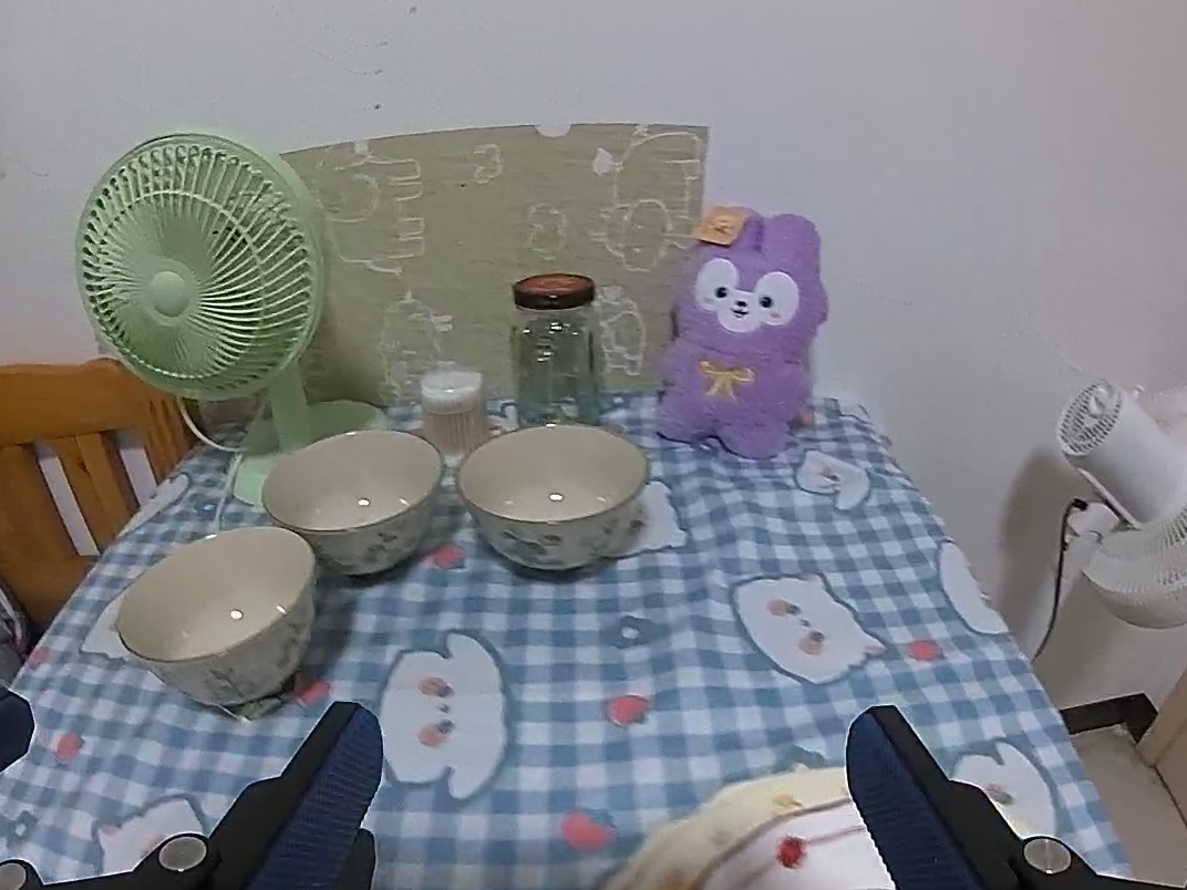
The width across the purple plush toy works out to 12.3 centimeters.
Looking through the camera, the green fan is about 38.0 centimeters away.
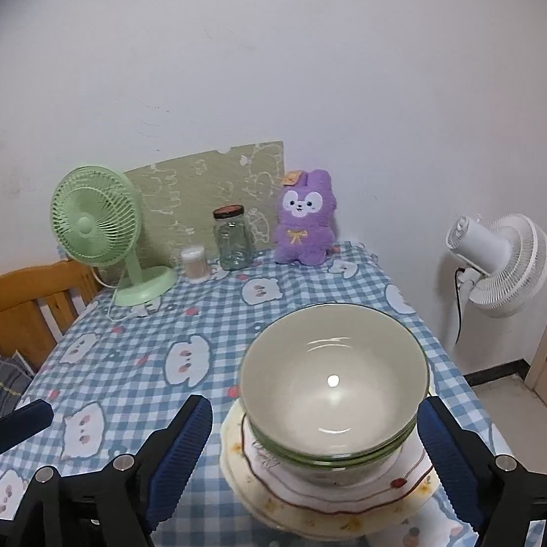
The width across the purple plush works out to 11.9 centimeters.
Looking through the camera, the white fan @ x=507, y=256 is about 63.6 centimeters away.
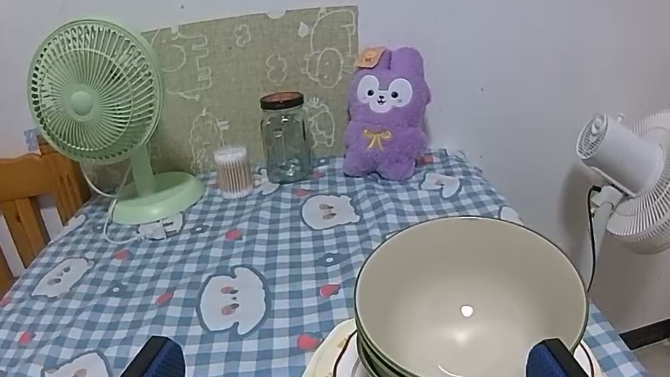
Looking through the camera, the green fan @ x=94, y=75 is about 49.1 centimeters away.
